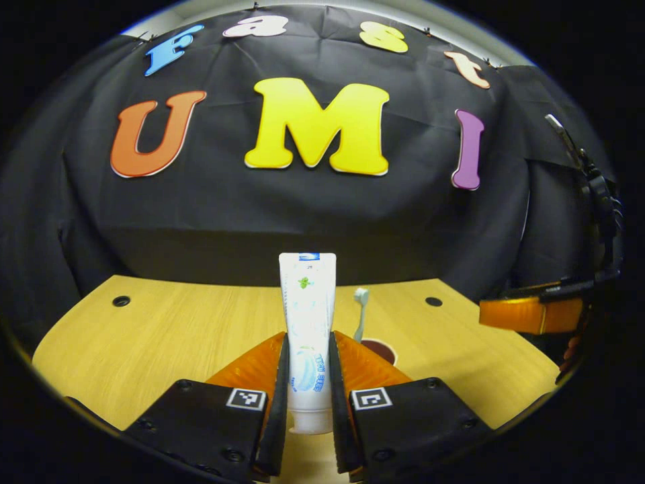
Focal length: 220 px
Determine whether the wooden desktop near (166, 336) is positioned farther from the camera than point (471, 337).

No

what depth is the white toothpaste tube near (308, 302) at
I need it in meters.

0.135

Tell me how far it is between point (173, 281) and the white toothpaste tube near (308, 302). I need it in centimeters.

50.1

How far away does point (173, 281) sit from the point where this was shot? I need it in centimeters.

45.6

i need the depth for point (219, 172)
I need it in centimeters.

41.8

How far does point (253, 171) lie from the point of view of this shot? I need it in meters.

0.435

